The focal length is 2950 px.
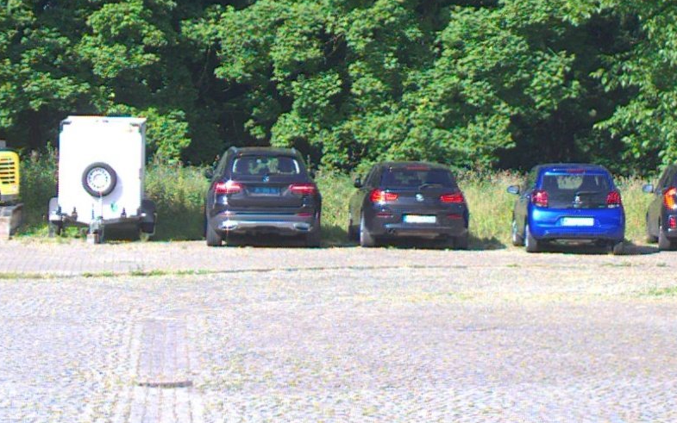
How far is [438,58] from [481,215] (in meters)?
13.5

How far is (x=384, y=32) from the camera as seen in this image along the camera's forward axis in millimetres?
60712

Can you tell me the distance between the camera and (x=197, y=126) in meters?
61.1

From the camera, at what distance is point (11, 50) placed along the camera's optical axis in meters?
59.2

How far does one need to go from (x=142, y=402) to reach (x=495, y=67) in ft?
136

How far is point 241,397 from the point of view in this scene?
20.5 m

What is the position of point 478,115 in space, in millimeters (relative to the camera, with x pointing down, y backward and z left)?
(-2008, -61920, -2910)

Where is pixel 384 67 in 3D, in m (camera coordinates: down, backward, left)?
(-3.00, -62.10, -0.95)

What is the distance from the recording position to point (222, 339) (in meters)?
27.1

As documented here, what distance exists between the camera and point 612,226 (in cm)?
4822

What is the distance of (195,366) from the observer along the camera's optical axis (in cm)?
2393

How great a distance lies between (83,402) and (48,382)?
5.34 feet

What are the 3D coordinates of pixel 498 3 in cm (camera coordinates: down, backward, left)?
(-473, -6775, -367)

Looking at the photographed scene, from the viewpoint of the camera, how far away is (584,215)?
4843 centimetres

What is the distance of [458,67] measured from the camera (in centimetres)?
6153
